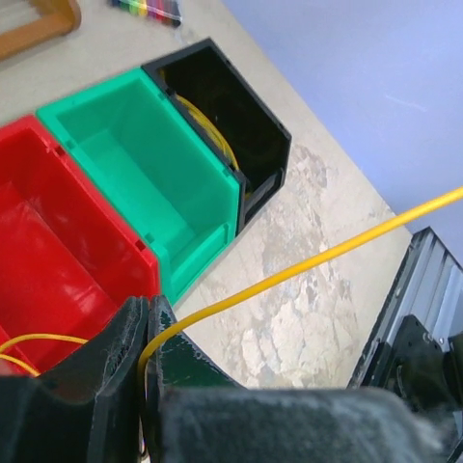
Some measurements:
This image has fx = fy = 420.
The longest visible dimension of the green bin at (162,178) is eighteen centimetres.
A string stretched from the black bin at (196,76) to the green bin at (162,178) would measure thirteen centimetres.
